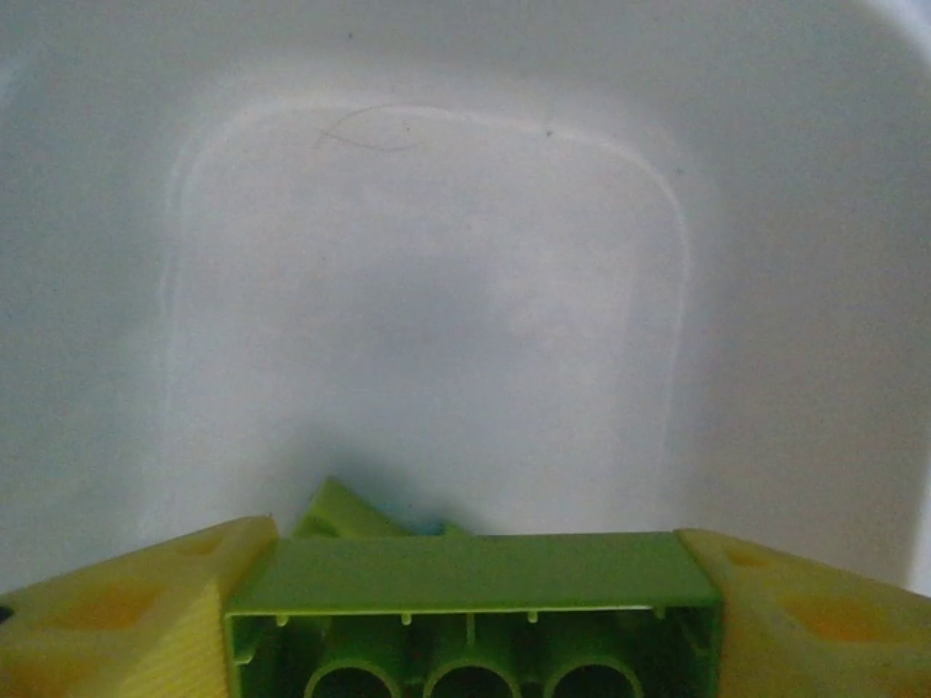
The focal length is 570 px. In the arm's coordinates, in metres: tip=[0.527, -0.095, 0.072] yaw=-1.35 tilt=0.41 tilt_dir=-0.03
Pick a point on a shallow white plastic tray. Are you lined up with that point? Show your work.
Shallow white plastic tray: at (521, 268)
Spot straight below the gripper: (473, 556)
Gap right in the image ≈ 0.016 m
Gap up in the image ≈ 0.051 m
Image right, in the arm's axes = (cos(yaw), sin(yaw)) = (cos(-1.35), sin(-1.35)) = (0.219, -0.976)
Image up, in the arm's axes = (-sin(yaw), cos(yaw)) = (0.976, 0.219)
Move = gap right × image right + gap up × image up = 0.016 × (0.219, -0.976) + 0.051 × (0.976, 0.219) = (0.053, -0.004) m
New position = tip + move = (0.527, -0.095) + (0.053, -0.004) = (0.580, -0.099) m
Distance to move = √(0.053² + (-0.004)²) = 0.053 m
Lined up (within 0.02 m)? 0.053 ≥ 0.02, so no
